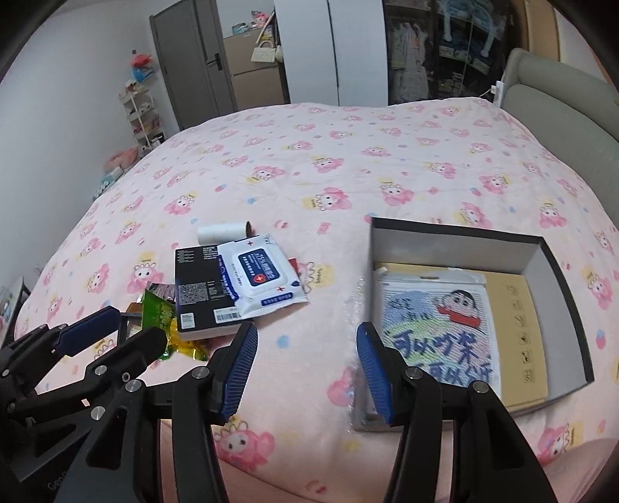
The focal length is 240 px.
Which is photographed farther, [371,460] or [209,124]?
[209,124]

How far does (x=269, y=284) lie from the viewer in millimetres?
327

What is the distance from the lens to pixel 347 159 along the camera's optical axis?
0.586m

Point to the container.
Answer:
[573,310]

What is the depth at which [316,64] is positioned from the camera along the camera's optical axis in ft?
4.312

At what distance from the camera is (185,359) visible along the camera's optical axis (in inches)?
11.52

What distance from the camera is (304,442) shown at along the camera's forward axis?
0.215m

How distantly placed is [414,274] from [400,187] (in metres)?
0.260

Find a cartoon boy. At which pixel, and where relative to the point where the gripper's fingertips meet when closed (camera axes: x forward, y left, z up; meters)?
(462, 313), offset (0.119, -0.194, -0.024)

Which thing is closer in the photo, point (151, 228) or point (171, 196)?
point (151, 228)

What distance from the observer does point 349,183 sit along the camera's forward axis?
0.501 meters

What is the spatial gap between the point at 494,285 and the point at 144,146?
2.727m

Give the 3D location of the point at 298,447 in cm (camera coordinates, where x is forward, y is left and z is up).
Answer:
(21.2, 0.8, -20.5)

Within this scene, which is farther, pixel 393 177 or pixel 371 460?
pixel 393 177

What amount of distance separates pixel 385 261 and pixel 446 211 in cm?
21.8

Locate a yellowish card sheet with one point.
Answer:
(518,333)

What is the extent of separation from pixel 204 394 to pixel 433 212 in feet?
1.597

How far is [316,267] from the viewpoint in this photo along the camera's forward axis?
1.187 feet

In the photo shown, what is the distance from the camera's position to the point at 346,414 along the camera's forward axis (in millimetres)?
229

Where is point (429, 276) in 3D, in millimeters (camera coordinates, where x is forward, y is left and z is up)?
(302, -172, -17)
